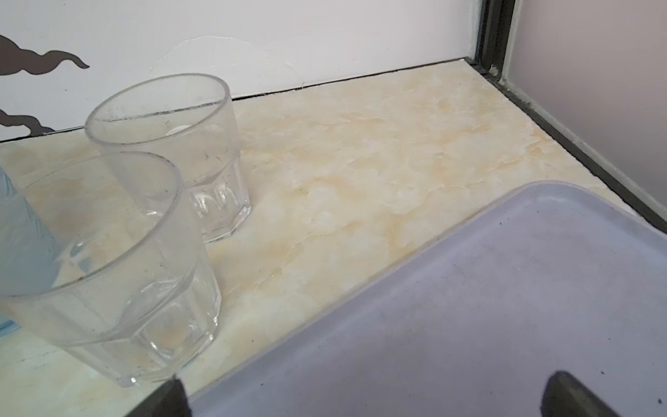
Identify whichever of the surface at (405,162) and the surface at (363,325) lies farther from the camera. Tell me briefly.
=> The surface at (405,162) is further.
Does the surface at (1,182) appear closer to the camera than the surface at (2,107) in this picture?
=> yes
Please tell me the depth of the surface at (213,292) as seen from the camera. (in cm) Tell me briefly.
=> About 22.1 cm from the camera.
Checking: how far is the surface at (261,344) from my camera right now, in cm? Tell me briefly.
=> 21.5 cm.
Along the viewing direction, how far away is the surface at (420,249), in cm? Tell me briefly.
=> It's 24.4 cm away.
